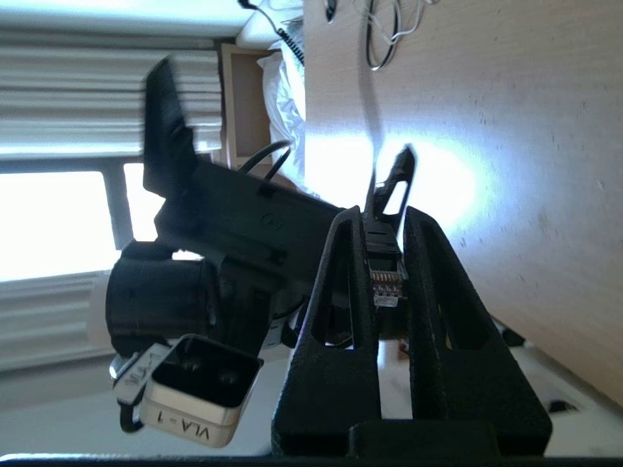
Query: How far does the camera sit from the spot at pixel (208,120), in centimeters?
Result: 243.1
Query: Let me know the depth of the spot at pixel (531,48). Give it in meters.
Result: 0.369
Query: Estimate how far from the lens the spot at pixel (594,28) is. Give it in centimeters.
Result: 30.4
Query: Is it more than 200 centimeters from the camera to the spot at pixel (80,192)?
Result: yes
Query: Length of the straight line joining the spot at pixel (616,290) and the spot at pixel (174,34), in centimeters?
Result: 245.2
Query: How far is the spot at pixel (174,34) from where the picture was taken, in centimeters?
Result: 228.3
